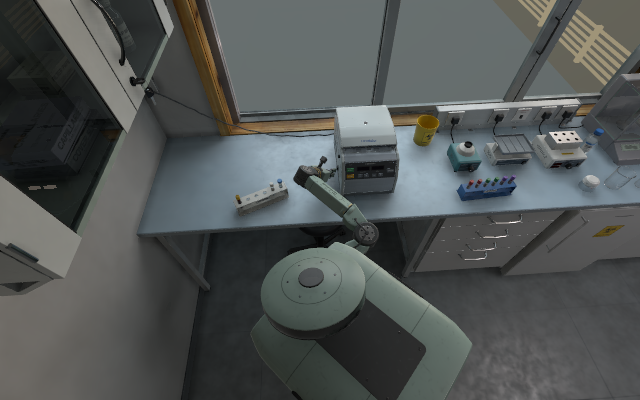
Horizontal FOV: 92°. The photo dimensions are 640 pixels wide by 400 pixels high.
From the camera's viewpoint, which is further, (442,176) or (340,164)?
(442,176)

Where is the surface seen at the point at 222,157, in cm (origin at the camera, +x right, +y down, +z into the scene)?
(-51.8, -22.6, 164.7)

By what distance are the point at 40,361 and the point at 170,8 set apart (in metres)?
1.270

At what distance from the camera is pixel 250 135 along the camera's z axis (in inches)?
68.66

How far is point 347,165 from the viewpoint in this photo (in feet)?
4.441

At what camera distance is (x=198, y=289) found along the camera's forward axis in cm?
207.3

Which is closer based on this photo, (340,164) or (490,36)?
(340,164)

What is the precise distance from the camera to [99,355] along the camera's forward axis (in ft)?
3.638

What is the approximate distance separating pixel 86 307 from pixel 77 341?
10.6 cm

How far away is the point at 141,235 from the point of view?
1389mm

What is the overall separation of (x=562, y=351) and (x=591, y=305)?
0.422 m

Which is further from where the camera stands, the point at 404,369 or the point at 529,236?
the point at 529,236

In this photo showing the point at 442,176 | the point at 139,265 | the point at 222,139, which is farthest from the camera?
the point at 222,139

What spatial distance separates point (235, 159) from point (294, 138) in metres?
0.341

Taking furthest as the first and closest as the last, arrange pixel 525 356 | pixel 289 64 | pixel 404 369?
pixel 289 64, pixel 525 356, pixel 404 369

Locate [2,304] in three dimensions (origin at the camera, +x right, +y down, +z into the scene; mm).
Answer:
(-797, 262, 779)

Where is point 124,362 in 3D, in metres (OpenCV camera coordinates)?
(-0.786, 0.653, 1.247)

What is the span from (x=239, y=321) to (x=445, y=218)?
1.436m

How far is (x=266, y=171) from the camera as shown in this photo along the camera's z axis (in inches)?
62.40

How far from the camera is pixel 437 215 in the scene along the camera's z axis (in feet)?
4.653

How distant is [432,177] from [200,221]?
1.133 m

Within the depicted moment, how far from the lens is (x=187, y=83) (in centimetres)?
148.1

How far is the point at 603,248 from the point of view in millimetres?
1871
